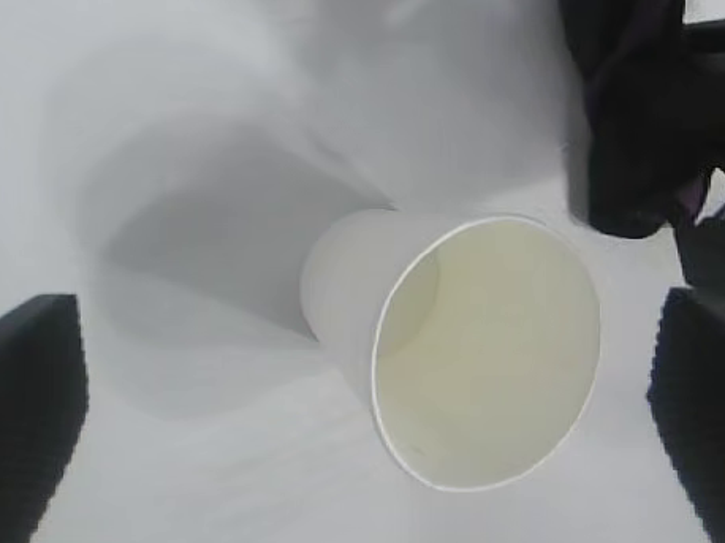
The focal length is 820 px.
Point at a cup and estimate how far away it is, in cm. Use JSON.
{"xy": [461, 326], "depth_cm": 26.7}
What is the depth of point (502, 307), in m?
0.254
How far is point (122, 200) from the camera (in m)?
0.236
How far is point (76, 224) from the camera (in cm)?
23.1
